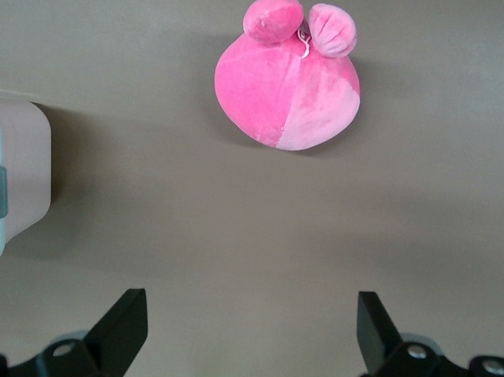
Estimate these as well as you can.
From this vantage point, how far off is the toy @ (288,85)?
38.5 centimetres
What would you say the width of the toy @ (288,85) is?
17.7 centimetres
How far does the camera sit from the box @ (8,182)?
43.6 centimetres
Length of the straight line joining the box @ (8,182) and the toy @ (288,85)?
36.0 centimetres
